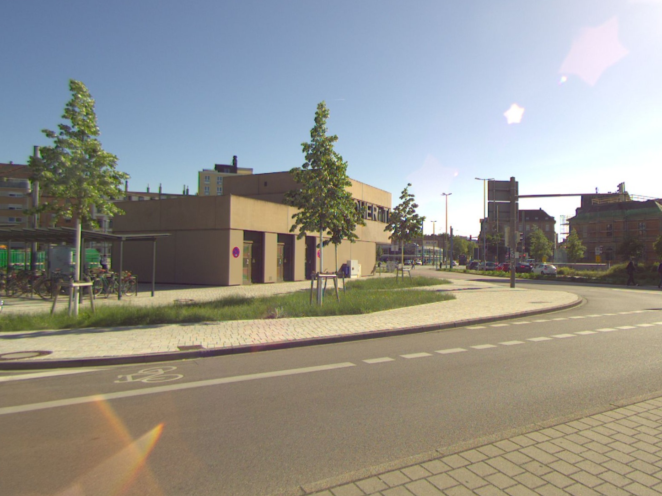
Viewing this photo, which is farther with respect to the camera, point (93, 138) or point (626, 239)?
point (626, 239)

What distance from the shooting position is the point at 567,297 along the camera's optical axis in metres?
15.1

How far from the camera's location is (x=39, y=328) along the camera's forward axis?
10.2m

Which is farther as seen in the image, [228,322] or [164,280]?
[164,280]

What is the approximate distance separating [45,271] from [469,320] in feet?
60.1

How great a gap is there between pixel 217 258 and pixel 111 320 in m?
12.9

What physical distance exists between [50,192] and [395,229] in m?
18.1

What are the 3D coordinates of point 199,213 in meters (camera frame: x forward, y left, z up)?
(24.66, 6.90, 1.78)

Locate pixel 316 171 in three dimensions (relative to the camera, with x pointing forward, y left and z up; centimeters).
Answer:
(1381, 42, 224)

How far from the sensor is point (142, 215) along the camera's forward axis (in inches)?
1059

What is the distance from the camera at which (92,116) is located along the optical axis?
12285mm

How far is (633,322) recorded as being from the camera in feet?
30.6

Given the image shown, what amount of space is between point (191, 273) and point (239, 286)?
13.6 ft

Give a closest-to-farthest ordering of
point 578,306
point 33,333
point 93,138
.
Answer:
point 33,333 < point 93,138 < point 578,306

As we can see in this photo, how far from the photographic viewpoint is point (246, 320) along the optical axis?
34.4 feet

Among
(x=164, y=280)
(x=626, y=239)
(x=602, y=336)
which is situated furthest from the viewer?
(x=626, y=239)

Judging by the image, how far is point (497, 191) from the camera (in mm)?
25739

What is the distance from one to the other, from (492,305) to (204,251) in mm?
16406

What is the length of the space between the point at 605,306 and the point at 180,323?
458 inches

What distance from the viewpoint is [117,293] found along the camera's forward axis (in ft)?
59.6

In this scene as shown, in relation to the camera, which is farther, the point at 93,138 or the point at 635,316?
the point at 93,138

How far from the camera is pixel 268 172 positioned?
3386cm

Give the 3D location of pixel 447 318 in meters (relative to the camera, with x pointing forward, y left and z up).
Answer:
(10.08, -2.65, -1.55)
